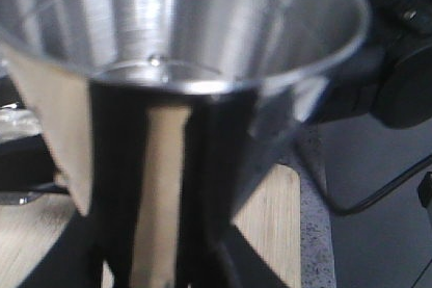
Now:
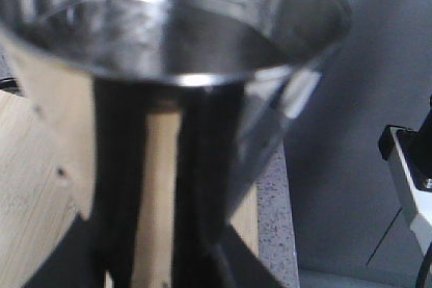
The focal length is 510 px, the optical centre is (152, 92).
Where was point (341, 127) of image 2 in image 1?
[376, 168]
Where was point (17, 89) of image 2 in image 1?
hidden
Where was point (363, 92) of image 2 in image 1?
[402, 134]
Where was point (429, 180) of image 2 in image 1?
out of view
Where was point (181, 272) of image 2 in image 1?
on the gripper
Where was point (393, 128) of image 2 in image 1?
out of view
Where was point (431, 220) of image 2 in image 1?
out of view
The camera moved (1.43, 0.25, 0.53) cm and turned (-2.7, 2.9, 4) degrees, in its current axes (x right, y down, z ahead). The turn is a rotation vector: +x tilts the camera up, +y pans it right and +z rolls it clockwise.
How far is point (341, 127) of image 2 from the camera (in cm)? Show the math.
In image 1: (376, 168)
Lens distortion: small
Corrected for the turn = (376, 168) rotated by (2.7, -2.9, -4) degrees = (349, 128)
Disparity in x = 349 - 341 = 8 px, too small to triangulate
Estimated depth ≈ 88.9 cm
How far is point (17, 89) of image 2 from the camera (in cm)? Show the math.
In image 1: hidden, so can't triangulate
Estimated depth ≈ 36.5 cm
